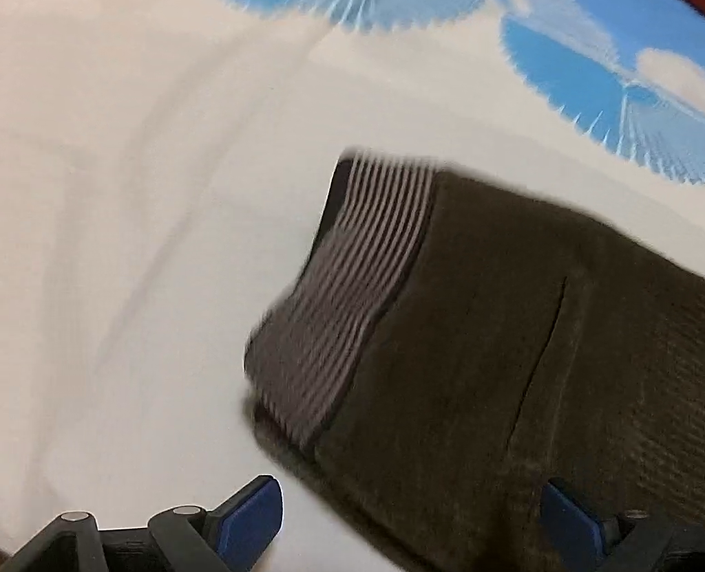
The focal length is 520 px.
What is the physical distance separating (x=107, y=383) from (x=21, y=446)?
5.1cm

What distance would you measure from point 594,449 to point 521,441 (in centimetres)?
4.0

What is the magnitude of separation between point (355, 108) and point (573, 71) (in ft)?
0.722

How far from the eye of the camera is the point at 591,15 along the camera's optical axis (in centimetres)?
47.9

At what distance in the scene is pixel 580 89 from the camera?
1.255ft

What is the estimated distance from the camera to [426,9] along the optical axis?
398 millimetres

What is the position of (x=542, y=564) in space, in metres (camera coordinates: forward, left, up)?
(0.164, -0.071, -0.105)

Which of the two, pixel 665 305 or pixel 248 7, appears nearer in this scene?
pixel 665 305

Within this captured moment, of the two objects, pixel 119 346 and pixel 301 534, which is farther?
pixel 119 346

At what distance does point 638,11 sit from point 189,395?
69.3cm

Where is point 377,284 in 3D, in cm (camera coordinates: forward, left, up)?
(18.8, -0.9, 0.0)

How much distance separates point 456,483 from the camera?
174 mm

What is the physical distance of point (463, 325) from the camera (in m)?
0.193

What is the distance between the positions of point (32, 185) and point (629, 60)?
53.2 centimetres

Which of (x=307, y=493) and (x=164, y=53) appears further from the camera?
(x=164, y=53)

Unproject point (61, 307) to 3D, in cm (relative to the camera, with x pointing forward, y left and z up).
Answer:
(21.8, 14.0, -0.5)

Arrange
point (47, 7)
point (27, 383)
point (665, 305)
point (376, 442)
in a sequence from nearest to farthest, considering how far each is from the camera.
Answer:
point (376, 442), point (27, 383), point (665, 305), point (47, 7)

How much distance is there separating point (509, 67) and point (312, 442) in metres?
0.339

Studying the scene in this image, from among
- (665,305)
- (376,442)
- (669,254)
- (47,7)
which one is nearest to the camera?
(376,442)

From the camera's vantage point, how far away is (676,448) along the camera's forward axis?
0.208 metres

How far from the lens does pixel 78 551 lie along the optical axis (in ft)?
0.246

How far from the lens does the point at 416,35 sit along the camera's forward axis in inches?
14.68

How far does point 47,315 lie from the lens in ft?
0.706
